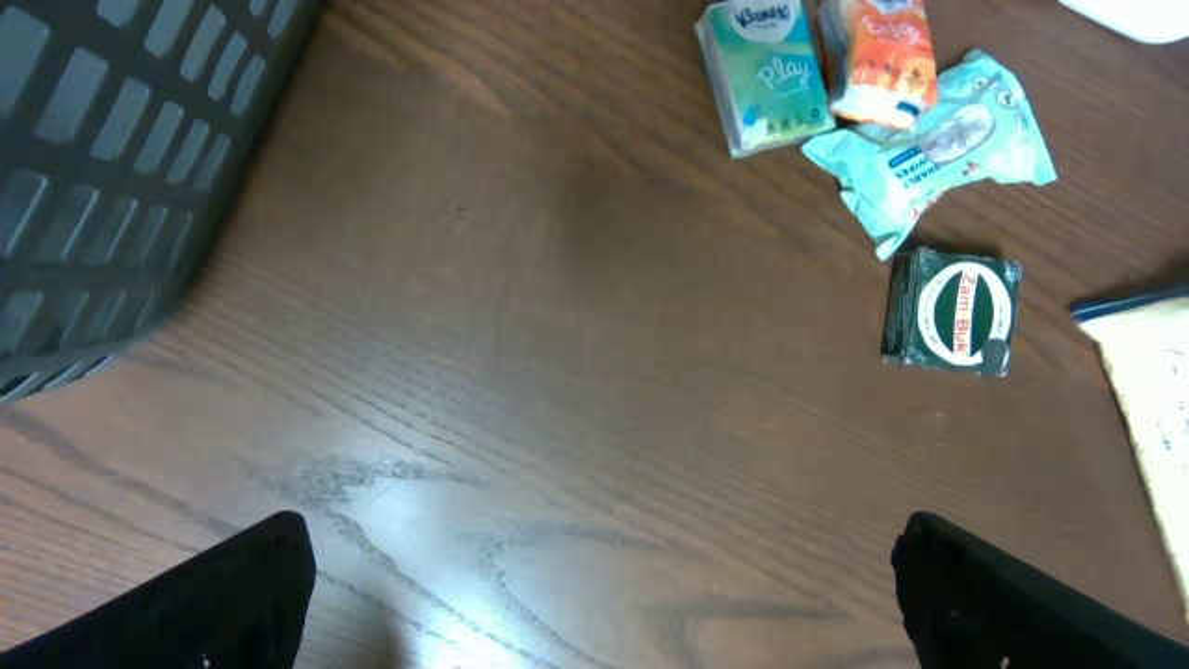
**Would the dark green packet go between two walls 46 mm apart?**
nope

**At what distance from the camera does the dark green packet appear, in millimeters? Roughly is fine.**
322 mm

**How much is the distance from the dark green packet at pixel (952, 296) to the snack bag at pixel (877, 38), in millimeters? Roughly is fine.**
138 mm

